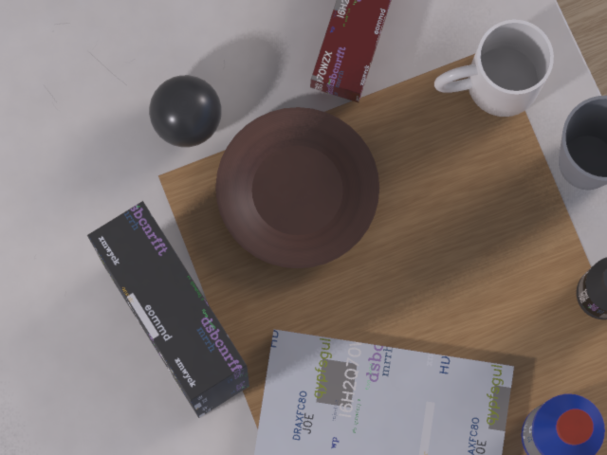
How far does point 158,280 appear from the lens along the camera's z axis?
173.9 cm

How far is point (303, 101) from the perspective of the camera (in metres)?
1.972

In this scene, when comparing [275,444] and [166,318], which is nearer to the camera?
[166,318]

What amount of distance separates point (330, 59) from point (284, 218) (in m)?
0.153

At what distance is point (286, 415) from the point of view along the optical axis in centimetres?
190.9

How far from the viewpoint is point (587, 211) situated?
6.429 feet

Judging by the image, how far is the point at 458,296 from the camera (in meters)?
1.945

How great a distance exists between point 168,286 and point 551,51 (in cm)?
41.9

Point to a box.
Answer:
[171,309]

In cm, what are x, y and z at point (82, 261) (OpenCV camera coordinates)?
(-20.5, 3.1, 194.5)

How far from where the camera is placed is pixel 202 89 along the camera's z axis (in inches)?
75.30

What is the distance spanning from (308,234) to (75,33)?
291 millimetres

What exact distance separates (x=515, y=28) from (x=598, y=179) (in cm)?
16.4

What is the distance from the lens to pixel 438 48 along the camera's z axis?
1982 millimetres

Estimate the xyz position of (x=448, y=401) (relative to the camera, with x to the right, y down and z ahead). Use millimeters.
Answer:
(131, 158, 1914)

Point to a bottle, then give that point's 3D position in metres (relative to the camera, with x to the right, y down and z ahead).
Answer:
(563,427), at (0.222, 0.171, 1.795)

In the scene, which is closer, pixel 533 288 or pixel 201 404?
pixel 201 404

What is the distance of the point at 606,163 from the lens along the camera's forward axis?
1.963 meters
